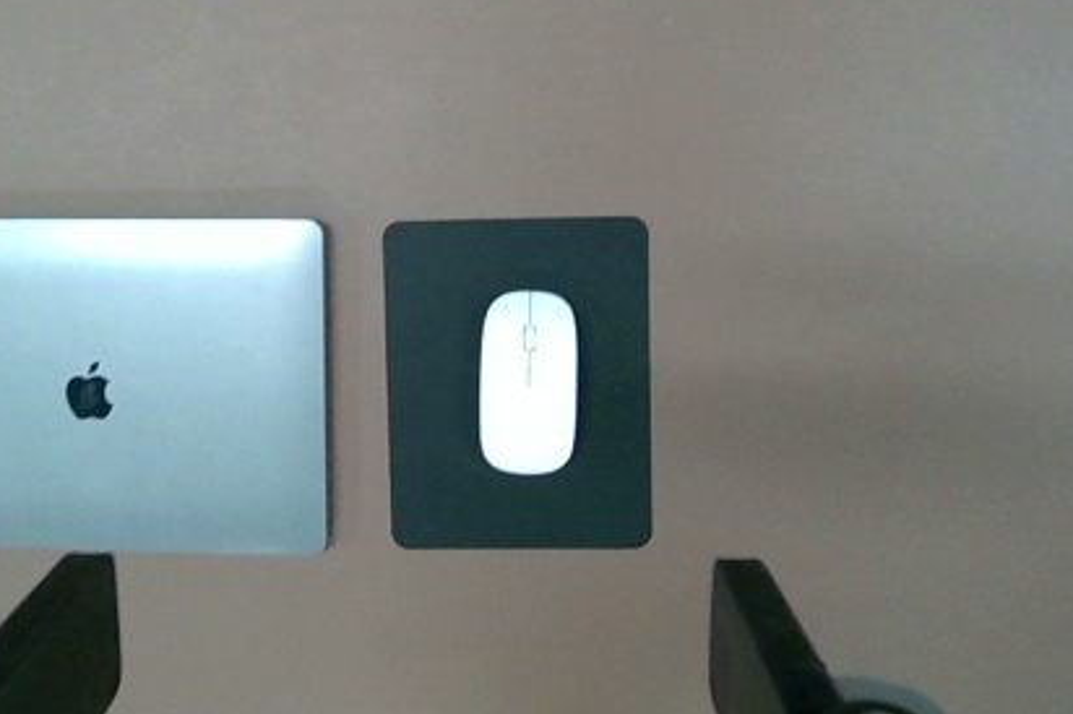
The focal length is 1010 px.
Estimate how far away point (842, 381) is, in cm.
62.2
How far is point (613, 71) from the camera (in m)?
0.618
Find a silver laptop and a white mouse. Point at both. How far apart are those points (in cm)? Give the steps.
Silver laptop: at (79, 384), depth ≈ 63.5 cm
White mouse: at (529, 332), depth ≈ 62.3 cm
Offset in the image plane ≈ 28.5 cm
Depth offset = 63.5 - 62.3 = 1.2 cm
Total distance = √(offset in the image plane² + depth offset²) = √(28.5² + 1.2²) = 28.5 cm
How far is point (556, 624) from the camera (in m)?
0.639
